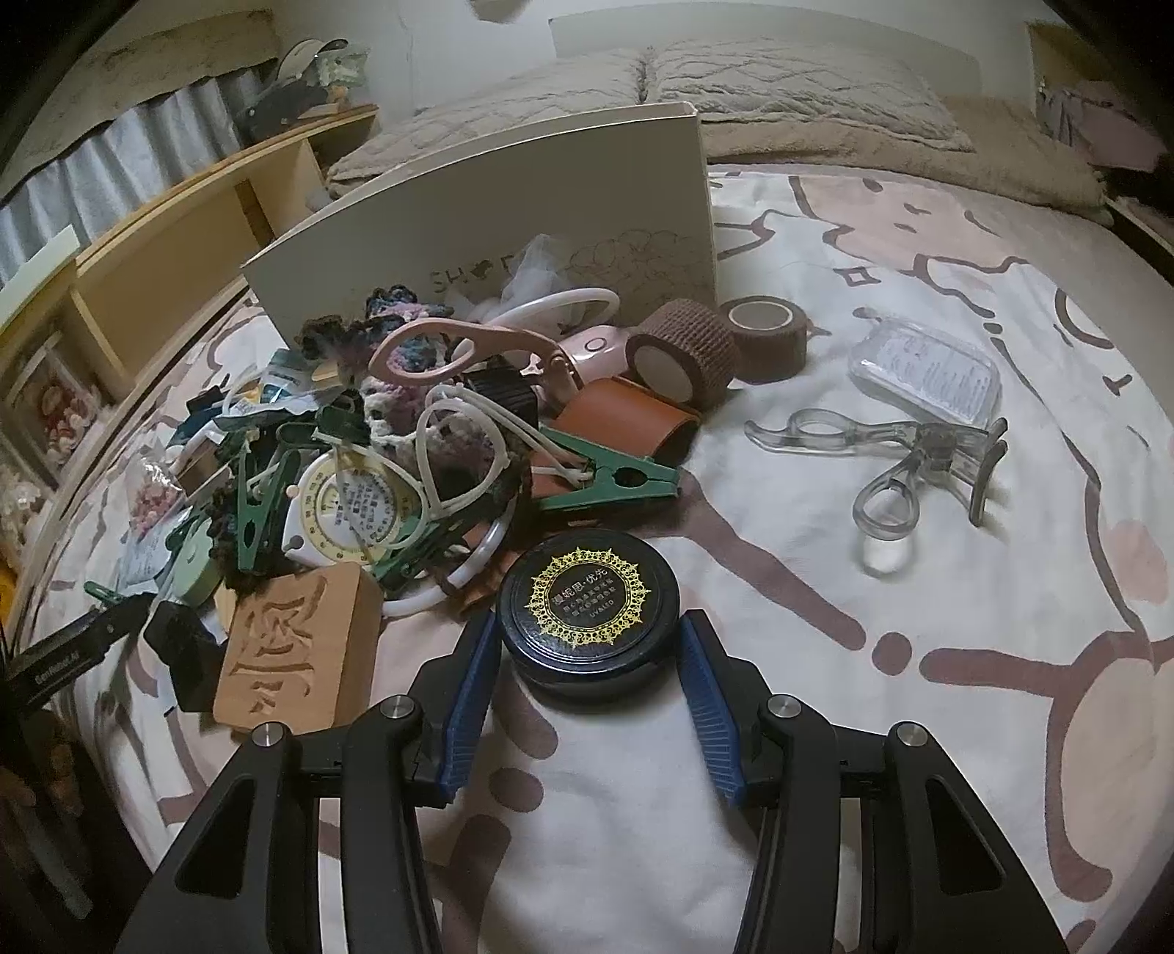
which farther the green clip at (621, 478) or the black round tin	green clip
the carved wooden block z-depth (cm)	11.7
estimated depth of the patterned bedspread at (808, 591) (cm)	11.9
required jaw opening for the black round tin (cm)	4.6
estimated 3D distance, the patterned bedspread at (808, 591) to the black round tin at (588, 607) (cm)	6.5
